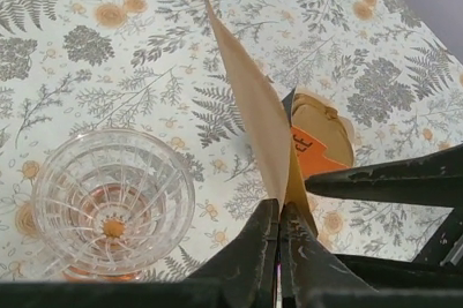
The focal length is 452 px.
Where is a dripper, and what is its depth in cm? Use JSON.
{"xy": [111, 206], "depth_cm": 36.6}
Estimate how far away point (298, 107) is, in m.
0.52
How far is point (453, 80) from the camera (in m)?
0.82
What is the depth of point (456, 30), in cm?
85.7
